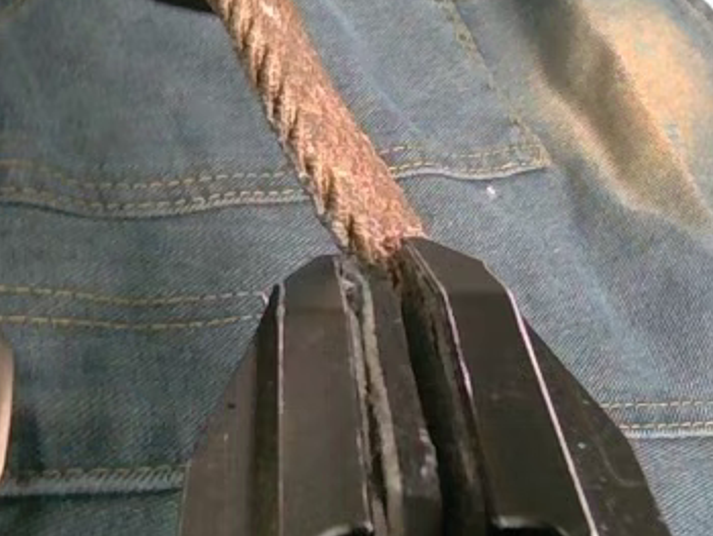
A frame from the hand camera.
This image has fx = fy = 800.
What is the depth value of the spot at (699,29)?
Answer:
About 40.4 centimetres.
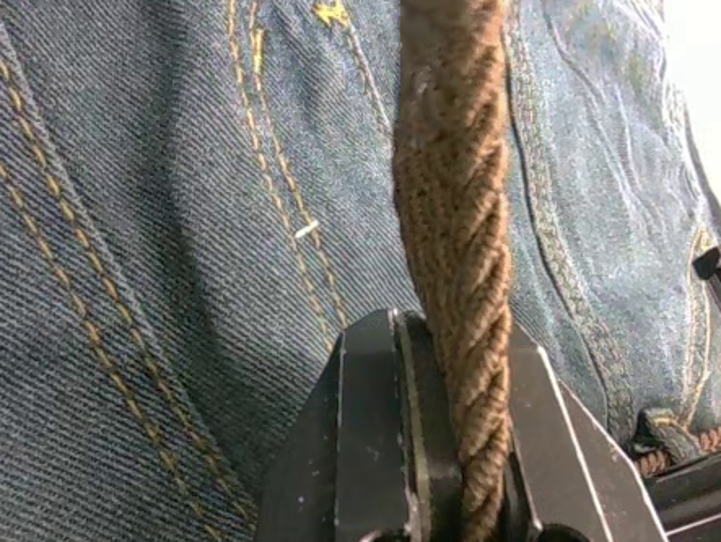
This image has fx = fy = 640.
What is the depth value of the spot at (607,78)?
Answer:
About 28.3 centimetres.
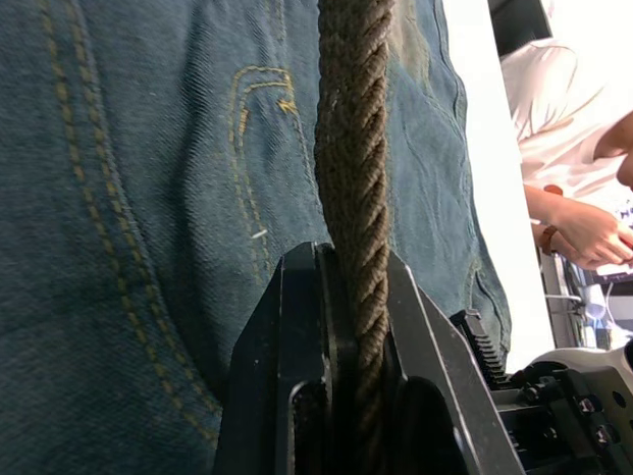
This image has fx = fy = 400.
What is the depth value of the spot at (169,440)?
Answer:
About 9.7 centimetres.
